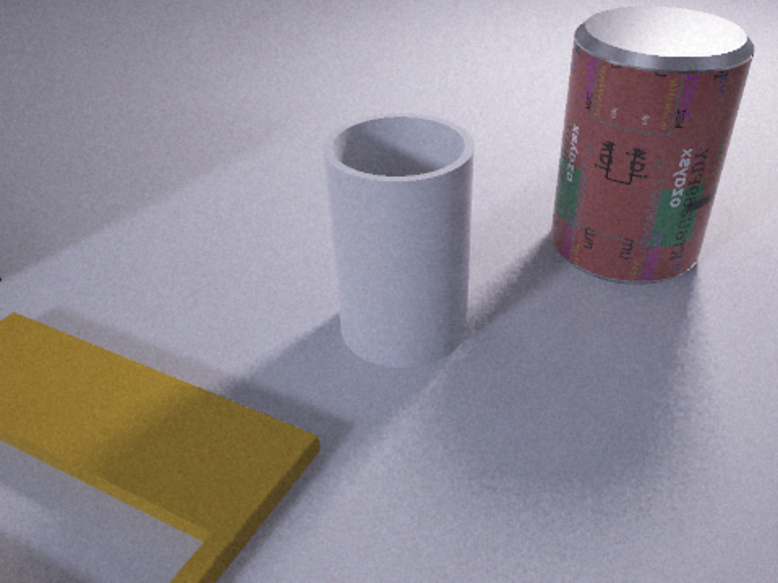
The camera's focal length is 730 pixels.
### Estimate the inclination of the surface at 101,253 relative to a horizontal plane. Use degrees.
~0 deg

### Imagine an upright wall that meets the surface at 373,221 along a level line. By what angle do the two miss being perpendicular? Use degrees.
~90 deg

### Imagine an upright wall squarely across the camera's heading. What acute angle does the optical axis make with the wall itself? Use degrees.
~53 deg

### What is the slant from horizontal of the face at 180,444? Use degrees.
~0 deg

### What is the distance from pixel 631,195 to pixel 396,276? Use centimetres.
~11.4 centimetres

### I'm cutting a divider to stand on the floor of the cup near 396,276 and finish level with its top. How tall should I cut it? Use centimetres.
~8.2 centimetres

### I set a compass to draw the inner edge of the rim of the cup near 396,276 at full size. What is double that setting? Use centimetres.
~4.9 centimetres

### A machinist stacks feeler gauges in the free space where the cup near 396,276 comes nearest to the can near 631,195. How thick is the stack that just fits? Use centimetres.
~6.2 centimetres

